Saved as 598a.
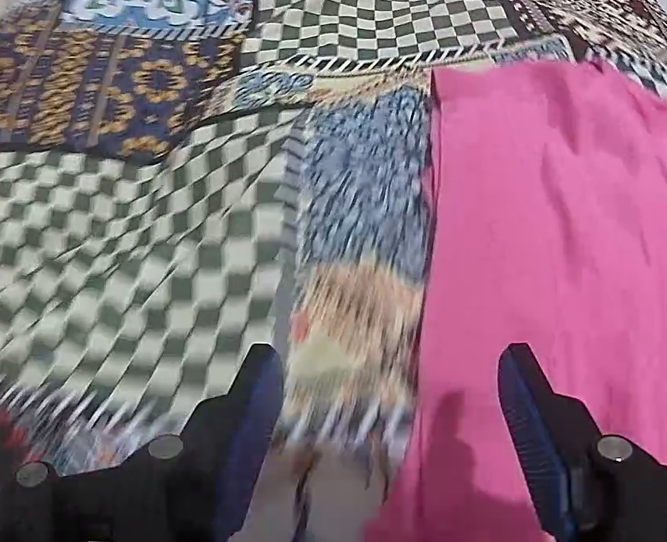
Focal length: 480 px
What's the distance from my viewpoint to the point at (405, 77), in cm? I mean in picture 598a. 29.0 cm
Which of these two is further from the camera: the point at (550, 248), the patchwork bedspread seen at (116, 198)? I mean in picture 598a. The patchwork bedspread seen at (116, 198)
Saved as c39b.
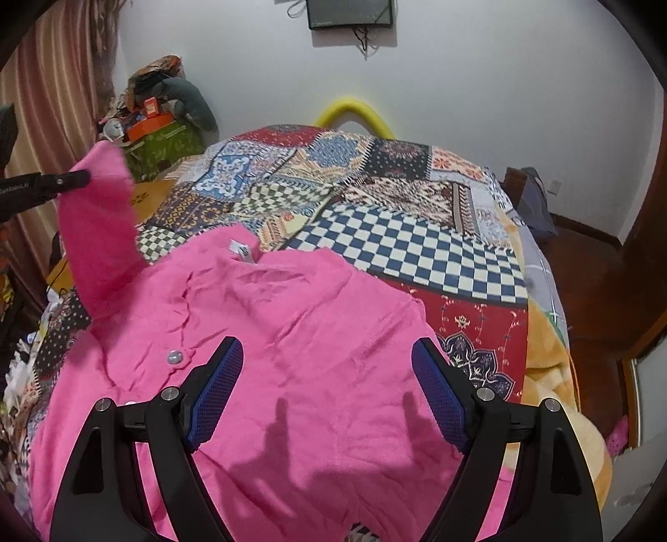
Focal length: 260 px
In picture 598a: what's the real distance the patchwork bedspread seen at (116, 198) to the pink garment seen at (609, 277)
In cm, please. 30.0 cm
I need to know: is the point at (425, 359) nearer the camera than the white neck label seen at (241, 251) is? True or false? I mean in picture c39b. True
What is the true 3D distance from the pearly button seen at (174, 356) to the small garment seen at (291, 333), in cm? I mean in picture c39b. 10.4 cm
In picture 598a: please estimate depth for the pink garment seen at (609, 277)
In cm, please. 17.7 cm
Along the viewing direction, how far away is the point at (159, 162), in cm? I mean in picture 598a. 32.0 cm
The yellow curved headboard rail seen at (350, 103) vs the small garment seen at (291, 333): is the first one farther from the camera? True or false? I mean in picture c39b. True
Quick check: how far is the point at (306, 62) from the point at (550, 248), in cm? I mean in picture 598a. 22.0 cm
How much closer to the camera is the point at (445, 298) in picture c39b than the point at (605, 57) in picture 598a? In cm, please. 4.9 cm
